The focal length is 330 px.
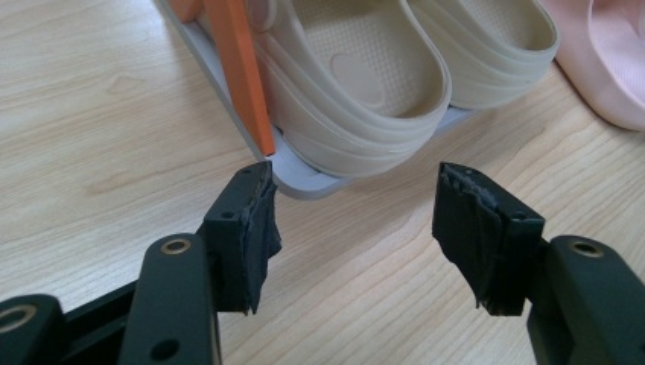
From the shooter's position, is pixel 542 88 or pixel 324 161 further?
pixel 542 88

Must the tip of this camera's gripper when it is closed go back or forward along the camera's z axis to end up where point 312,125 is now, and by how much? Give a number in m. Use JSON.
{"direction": "forward", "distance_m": 0.048}

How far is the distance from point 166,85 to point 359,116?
126 mm

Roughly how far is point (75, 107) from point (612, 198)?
14.53 inches

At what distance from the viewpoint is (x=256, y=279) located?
81mm

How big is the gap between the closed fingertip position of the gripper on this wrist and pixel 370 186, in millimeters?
94

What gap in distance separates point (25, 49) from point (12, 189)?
0.088 metres

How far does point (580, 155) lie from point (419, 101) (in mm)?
180

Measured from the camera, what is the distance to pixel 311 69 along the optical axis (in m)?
0.150

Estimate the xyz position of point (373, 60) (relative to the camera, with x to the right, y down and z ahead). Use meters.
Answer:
(0.029, -0.071, 0.190)

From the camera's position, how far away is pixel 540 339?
0.067 m

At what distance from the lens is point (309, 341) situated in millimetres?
157

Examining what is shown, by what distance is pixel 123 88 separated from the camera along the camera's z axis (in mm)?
191

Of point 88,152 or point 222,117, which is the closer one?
point 88,152

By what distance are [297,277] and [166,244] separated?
107 mm

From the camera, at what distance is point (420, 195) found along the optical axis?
0.688 feet

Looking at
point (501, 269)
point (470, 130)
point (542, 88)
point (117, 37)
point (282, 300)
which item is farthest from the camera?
point (542, 88)

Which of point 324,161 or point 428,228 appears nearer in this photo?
point 324,161

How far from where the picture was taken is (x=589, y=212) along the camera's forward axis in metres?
0.239

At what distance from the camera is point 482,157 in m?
0.237

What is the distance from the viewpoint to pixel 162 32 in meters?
0.216

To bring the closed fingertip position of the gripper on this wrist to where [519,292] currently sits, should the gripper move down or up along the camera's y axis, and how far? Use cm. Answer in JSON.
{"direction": "down", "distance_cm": 2.4}

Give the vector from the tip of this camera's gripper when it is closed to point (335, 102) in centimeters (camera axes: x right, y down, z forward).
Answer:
(-0.4, -3.8, 3.7)

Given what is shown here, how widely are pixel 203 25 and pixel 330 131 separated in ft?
0.377

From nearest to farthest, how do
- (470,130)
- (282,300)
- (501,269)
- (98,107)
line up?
1. (501,269)
2. (282,300)
3. (98,107)
4. (470,130)

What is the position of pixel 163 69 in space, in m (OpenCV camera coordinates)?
(-0.099, -0.070, 0.204)

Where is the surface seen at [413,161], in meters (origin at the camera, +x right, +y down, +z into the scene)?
(0.060, -0.014, 0.220)
